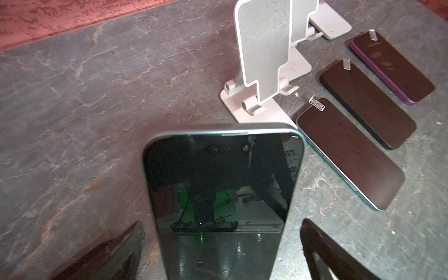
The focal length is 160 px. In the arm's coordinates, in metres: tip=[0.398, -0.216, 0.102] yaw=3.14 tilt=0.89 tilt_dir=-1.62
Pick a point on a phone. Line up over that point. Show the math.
Phone: pixel (218, 194)
Where the gripper would land: (221, 230)
Gap right in the image ~ -0.002 m
Gap up in the image ~ 0.016 m
Image right, in the arm's axes = (cos(yaw), sin(yaw)) = (cos(3.14), sin(3.14)) = (-1.000, 0.002)
Image up, in the arm's axes = (-sin(yaw), cos(yaw)) = (-0.002, -1.000)
Move = gap right * image right + gap up * image up = -0.002 * (-1.000, 0.002) + 0.016 * (-0.002, -1.000) = (0.002, -0.016) m
Target = tip + move = (0.398, -0.216) + (0.002, -0.016) = (0.400, -0.232) m
Distance to move = sqrt(0.002**2 + (-0.016)**2) = 0.016 m
Lined up before moving (within 0.02 m)? 0.016 < 0.02, so yes
